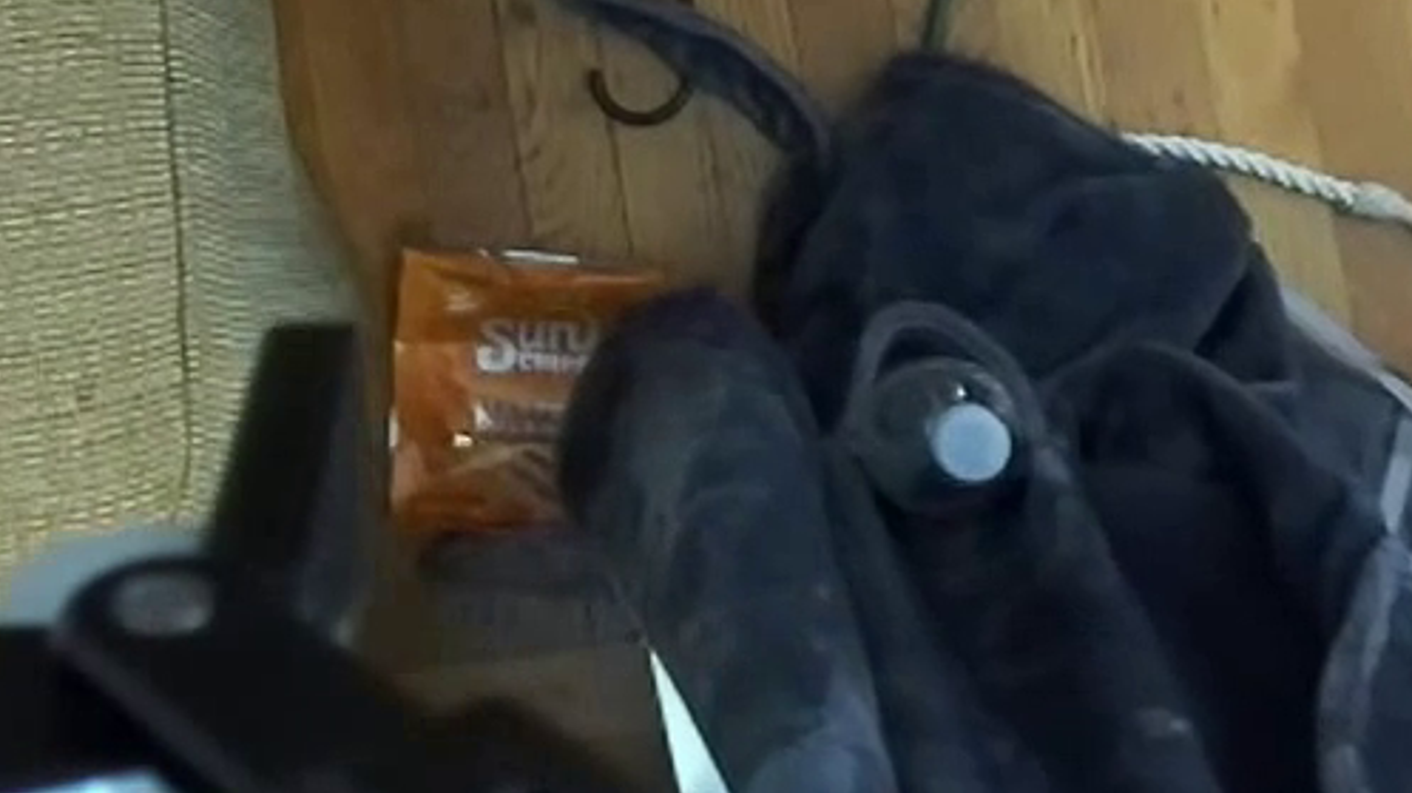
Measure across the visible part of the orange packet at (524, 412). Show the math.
True size ≈ 14.1 cm
Opposite edges: (521, 527), (530, 254)
Size in pixels = √((530 − 521)² + (527 − 254)²) = 273 px
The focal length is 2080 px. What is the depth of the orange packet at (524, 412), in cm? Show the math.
Distance = focal length × true size / size in pixels = 2080 × 14.1 / 273 = 107.4 cm
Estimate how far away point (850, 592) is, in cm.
62.2
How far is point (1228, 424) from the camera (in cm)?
89.2
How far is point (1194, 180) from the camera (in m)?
1.018
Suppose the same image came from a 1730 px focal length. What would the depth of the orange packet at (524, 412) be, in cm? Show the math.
Distance = focal length × true size / size in pixels = 1730 × 14.1 / 273 = 89.4 cm
